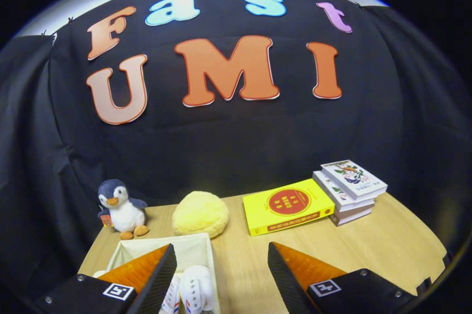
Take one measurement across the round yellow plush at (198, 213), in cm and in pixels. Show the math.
Physical span ≈ 14.8 cm
Edges: (174, 212), (228, 215)
Span in pixels = √((228 - 174)² + (215 - 212)²) = 54 px
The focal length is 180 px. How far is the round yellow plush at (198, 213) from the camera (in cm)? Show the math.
Distance = focal length × physical span / span in pixels = 180 × 14.8 / 54 = 49.3 cm
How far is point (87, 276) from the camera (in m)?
0.067
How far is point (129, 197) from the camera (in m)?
0.531
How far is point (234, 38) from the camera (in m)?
0.484
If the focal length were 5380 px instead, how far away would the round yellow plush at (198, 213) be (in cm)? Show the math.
Distance = focal length × physical span / span in pixels = 5380 × 14.8 / 54 = 1474.5 cm
